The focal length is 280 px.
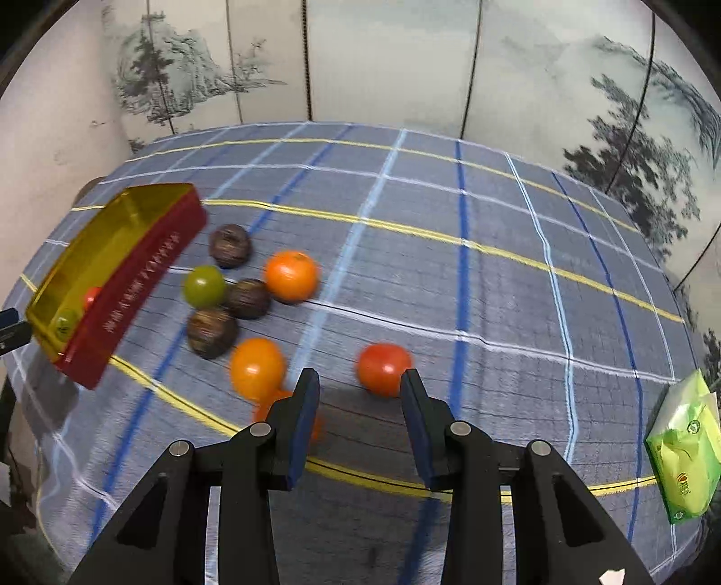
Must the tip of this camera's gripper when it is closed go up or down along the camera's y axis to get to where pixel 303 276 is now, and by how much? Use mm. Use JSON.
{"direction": "up", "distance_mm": 57}

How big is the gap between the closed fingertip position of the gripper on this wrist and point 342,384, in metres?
0.05

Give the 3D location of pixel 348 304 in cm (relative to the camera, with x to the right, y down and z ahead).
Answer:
(-0.7, -0.1, 21.0)

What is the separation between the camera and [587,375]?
0.552 ft

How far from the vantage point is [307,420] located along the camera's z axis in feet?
0.28

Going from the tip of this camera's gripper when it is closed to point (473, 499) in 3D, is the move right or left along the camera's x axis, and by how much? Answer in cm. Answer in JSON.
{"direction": "right", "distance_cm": 2.5}

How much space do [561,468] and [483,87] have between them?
34.41 inches

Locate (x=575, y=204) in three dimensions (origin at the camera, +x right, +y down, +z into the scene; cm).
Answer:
(36.5, -17.0, 33.6)

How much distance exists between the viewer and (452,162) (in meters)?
0.37

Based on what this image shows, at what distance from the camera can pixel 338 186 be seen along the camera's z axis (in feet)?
1.03

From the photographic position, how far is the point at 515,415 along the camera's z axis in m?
0.16

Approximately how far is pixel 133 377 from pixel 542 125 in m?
0.97

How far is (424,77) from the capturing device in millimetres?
576

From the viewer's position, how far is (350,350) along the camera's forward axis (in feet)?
0.61

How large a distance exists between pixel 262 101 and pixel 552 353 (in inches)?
46.94

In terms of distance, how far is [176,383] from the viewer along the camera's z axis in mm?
166

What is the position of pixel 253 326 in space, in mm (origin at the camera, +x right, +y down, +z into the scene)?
(-79, 15, 197)

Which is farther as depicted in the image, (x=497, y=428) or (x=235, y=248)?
(x=235, y=248)

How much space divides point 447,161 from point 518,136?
1.576 ft

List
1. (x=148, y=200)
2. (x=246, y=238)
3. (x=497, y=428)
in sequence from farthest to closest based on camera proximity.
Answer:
(x=148, y=200) > (x=246, y=238) > (x=497, y=428)

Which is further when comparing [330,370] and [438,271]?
[438,271]

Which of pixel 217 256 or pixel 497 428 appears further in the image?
pixel 217 256

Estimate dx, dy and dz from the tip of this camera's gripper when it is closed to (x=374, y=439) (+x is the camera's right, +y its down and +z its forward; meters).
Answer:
(0.009, 0.044, 0.022)

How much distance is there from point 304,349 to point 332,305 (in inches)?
1.66

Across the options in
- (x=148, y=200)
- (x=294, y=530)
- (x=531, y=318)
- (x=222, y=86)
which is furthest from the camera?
(x=222, y=86)

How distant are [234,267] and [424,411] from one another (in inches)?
8.17

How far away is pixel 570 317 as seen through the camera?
203 millimetres
